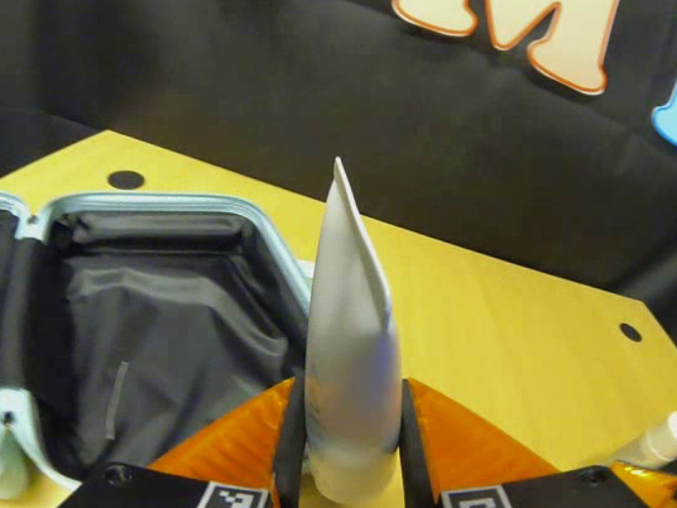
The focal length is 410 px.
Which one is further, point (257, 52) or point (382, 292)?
point (257, 52)

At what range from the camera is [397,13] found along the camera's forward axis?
17.08 inches

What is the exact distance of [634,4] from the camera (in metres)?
0.365

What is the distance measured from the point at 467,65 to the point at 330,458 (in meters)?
0.538

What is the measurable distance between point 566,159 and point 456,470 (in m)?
0.596

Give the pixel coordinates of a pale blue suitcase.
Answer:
(19, 434)

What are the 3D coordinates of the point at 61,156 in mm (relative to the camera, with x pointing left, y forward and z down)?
(425, 493, -154)

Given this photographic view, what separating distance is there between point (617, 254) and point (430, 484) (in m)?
0.742

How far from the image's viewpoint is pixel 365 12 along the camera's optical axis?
1.448 feet

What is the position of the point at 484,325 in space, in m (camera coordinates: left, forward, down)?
(-0.182, 0.480, 0.106)

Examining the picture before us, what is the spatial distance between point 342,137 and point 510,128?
0.247 metres

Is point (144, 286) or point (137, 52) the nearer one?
point (144, 286)

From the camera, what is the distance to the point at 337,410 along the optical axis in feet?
0.349

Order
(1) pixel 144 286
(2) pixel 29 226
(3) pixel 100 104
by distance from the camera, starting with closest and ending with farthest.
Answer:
(2) pixel 29 226 → (1) pixel 144 286 → (3) pixel 100 104

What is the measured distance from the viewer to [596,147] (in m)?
0.513

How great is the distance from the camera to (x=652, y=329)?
1.929 feet

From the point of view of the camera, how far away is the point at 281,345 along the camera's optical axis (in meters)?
0.341

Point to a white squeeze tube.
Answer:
(346, 332)

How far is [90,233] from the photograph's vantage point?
0.336 meters
